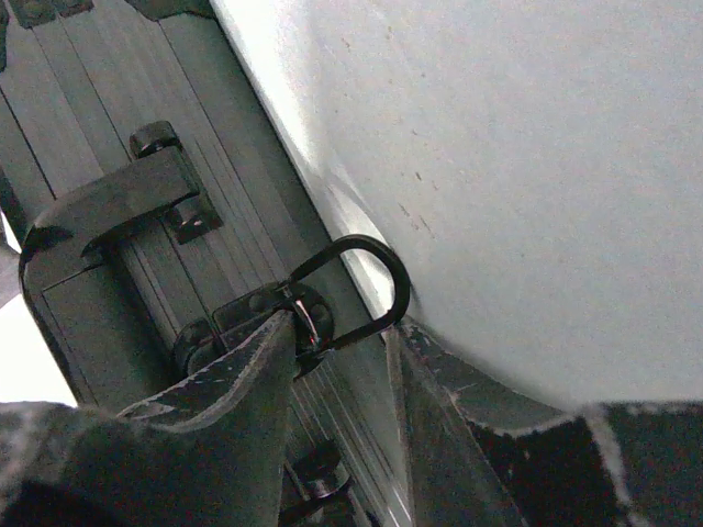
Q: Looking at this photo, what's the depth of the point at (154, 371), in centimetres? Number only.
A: 14.6
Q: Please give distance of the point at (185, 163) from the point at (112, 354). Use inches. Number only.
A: 2.5
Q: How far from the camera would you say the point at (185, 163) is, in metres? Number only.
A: 0.153
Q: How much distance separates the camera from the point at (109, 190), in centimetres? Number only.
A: 14.4
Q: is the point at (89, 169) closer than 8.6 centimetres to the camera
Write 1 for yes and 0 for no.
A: 0
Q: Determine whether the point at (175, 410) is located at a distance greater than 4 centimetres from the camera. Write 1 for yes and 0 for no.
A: 1
